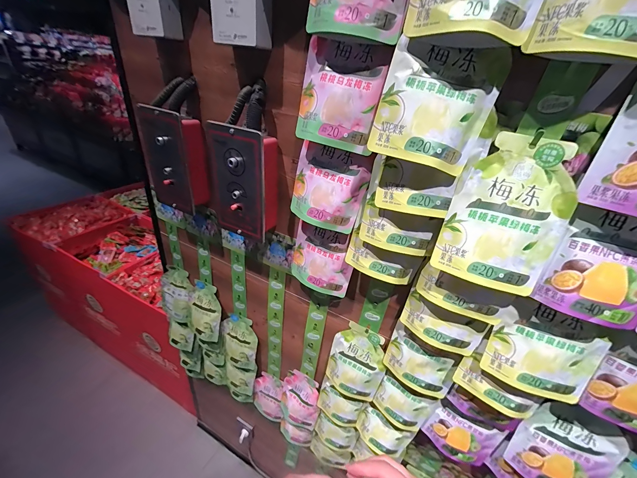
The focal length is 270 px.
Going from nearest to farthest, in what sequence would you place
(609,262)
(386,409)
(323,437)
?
(609,262)
(386,409)
(323,437)

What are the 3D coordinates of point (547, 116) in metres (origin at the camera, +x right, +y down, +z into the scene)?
(0.267, -0.143, 0.312)

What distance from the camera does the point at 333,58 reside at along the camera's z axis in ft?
1.227

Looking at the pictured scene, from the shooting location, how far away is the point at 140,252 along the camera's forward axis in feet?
5.220

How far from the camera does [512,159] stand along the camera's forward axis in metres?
0.335

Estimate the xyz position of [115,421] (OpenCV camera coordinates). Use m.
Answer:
(-1.169, 1.056, 1.545)

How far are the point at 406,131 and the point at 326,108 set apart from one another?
126 millimetres

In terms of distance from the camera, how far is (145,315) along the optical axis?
6.150 ft

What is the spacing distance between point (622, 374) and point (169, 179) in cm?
85.2

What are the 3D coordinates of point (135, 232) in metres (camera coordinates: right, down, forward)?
(-1.276, -0.045, 1.863)

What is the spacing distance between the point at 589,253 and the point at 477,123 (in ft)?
0.680

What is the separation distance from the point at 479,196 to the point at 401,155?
0.118 meters

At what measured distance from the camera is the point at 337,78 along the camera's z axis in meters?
0.375

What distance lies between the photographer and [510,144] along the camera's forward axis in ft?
1.091

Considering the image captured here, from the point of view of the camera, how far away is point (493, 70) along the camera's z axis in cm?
30.9

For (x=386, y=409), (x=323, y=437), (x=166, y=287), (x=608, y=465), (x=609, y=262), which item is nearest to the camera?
(x=609, y=262)

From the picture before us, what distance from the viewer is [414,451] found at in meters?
0.685

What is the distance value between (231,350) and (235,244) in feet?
1.295

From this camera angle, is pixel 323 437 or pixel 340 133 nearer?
pixel 340 133

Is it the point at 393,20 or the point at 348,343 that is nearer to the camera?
the point at 393,20

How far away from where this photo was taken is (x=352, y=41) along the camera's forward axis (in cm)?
36.3

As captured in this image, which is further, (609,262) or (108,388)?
(108,388)

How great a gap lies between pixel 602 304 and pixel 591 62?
273 mm
